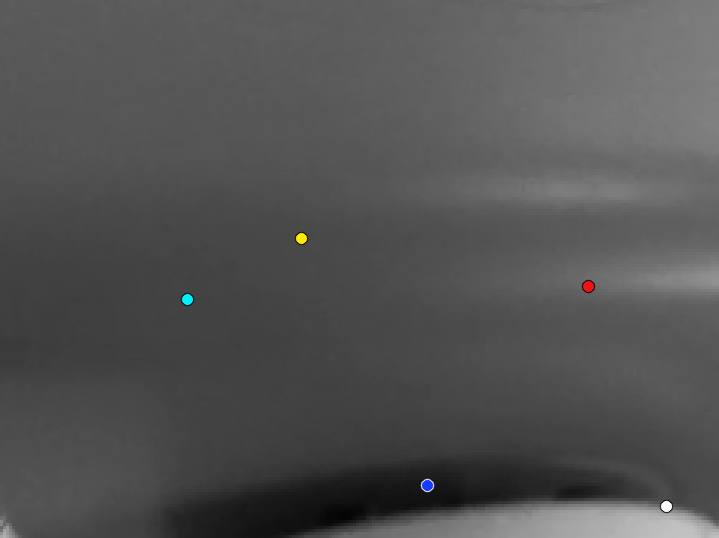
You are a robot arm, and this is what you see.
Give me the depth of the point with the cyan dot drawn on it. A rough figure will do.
0.03 meters
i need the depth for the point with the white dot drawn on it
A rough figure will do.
0.05 meters
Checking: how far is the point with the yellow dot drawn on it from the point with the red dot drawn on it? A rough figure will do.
0.01 meters
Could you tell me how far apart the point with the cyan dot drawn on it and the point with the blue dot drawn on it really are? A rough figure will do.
0.02 meters
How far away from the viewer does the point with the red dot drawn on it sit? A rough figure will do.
0.03 meters
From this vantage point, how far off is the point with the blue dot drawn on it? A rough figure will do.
0.04 meters
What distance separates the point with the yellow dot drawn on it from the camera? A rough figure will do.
0.03 meters
